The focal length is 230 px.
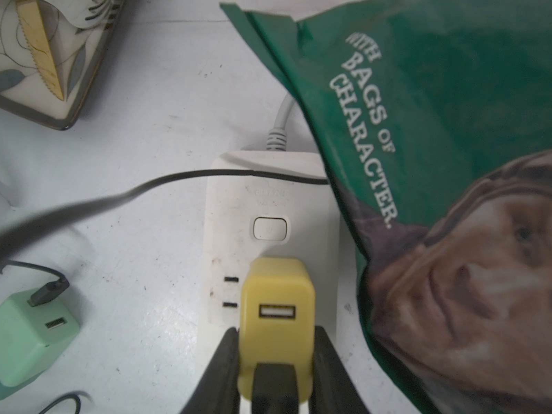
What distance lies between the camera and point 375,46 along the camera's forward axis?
0.07 meters

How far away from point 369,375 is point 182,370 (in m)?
0.12

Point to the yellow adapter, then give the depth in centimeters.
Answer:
(277, 286), 7.7 centimeters

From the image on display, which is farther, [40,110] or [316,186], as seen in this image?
[40,110]

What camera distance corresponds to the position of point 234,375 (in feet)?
0.24

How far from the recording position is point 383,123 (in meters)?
0.07

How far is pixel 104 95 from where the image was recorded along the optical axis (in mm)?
169

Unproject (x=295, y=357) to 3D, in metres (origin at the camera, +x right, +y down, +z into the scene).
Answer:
(0.006, 0.045, 0.075)

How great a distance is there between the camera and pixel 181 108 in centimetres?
16.3

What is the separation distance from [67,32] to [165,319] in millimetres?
193

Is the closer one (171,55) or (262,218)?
(262,218)

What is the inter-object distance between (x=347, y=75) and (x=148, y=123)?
14.7 cm

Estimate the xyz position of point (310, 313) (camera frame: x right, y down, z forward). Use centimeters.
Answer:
(1.1, 3.3, 7.7)

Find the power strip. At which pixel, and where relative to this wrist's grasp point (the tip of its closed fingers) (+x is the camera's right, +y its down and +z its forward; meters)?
(268, 193), offset (-0.005, -0.057, 0.022)

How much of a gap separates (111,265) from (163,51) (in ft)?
0.48

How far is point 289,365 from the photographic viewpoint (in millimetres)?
73

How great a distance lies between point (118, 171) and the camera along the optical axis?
164 mm

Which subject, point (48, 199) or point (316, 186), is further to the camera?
point (48, 199)

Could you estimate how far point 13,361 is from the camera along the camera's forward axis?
13.7cm
